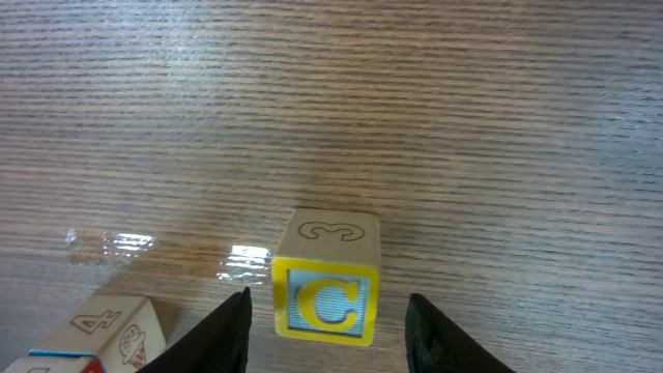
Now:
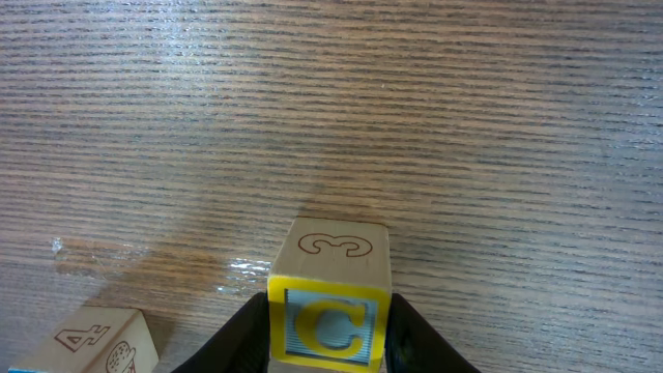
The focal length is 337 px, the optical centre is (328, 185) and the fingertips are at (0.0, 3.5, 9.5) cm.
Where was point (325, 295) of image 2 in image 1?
[323, 274]
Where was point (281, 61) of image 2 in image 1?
[279, 65]
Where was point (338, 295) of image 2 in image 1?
[334, 274]
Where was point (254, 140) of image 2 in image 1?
[255, 136]
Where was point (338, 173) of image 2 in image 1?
[331, 165]
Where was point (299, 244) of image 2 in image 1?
[299, 230]
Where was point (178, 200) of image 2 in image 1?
[185, 192]
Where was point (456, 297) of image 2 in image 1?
[440, 278]
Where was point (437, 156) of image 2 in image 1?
[420, 149]
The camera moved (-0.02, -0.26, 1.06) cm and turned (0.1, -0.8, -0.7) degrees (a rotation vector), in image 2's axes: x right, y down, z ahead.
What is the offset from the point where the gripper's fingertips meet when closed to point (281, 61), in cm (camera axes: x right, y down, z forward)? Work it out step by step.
In image 1: (279, 65)
Lens distortion: small
Without the rotation = (279, 65) rotated by (-0.1, 0.8, 0.7) degrees = (285, 65)
Parallax in x = 285 - 281 = 4 px, too small to triangulate
Depth: about 9.0 cm
Right of the camera = (x - centre x) * depth / focal length = (281 - 328) * 9.0 / 337 = -1.3 cm
Down from the camera = (y - centre y) * depth / focal length = (61 - 185) * 9.0 / 337 = -3.3 cm
From the fingertips = (right, down, depth) - fingertips = (-1.3, -3.3, 9.0) - (0.0, 3.5, 9.5) = (-1.3, -6.8, -0.5) cm
Would closing now pinch that exact spot? no
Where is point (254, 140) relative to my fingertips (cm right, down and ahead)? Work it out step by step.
In image 1: (255, 136)
Lens distortion: small
Without the rotation = (255, 136) rotated by (-0.1, 0.8, 0.7) degrees = (261, 136)
Parallax in x = 261 - 254 = 7 px, too small to triangulate
Depth: about 10.0 cm
Right of the camera = (x - centre x) * depth / focal length = (254 - 328) * 10.0 / 337 = -2.2 cm
Down from the camera = (y - centre y) * depth / focal length = (140 - 185) * 10.0 / 337 = -1.3 cm
From the fingertips = (right, down, depth) - fingertips = (-2.2, -1.3, 10.0) - (0.0, 3.5, 9.5) = (-2.2, -4.8, 0.5) cm
Would closing now pinch that exact spot? no
